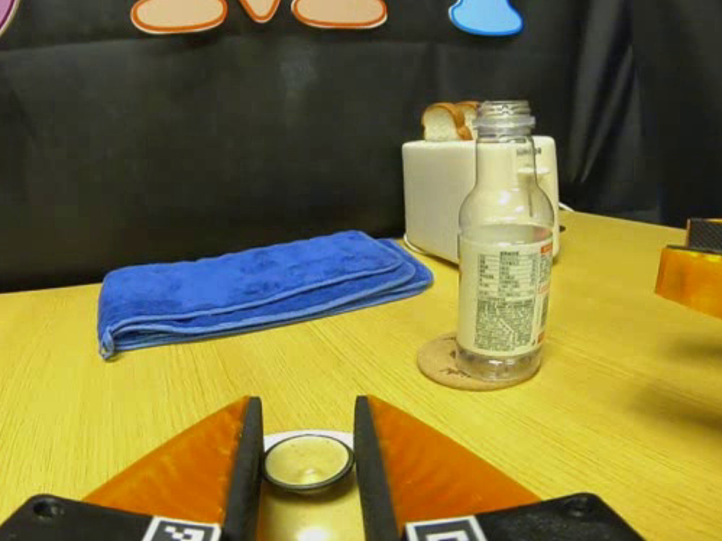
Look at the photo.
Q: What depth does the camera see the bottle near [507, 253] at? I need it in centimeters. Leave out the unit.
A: 25.9
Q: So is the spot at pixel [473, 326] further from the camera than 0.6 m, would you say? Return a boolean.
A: False
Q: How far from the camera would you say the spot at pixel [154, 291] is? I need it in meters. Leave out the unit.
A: 0.441
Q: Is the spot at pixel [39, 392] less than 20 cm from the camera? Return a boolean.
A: False
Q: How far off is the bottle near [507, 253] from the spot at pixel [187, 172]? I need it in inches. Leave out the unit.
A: 16.6
